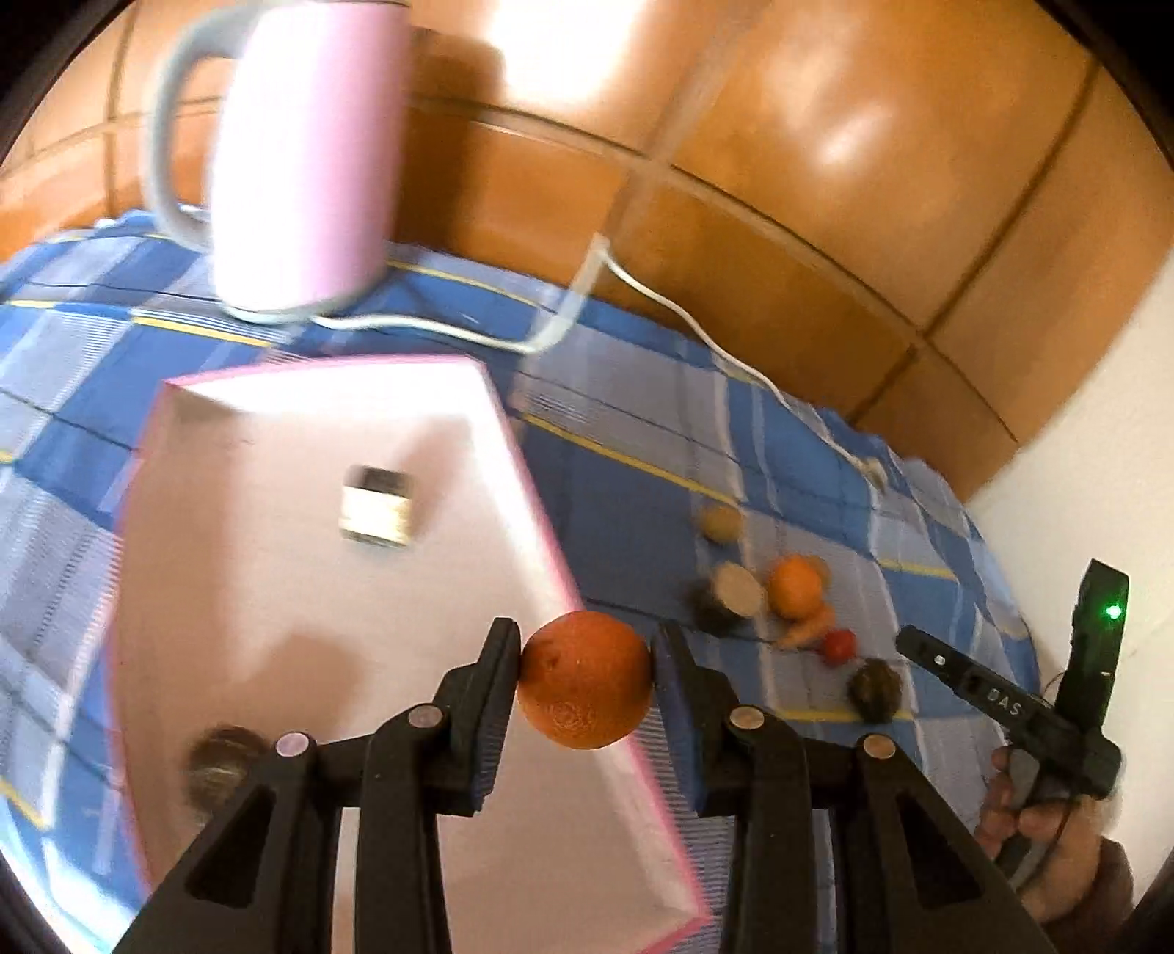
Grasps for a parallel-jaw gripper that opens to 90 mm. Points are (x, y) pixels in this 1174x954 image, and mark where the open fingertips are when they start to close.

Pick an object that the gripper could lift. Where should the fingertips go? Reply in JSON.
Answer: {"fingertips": [[677, 515], [756, 536]]}

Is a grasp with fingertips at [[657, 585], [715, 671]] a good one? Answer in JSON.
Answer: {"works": false, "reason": "misses"}

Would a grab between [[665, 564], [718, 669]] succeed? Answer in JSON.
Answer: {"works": false, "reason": "slips"}

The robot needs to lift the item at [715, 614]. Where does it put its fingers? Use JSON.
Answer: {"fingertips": [[691, 565], [745, 644]]}

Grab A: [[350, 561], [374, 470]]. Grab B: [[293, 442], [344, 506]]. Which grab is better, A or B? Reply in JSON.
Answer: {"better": "A", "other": "finger_hits_object"}

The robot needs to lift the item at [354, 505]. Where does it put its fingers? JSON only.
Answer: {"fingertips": [[322, 553], [428, 487]]}

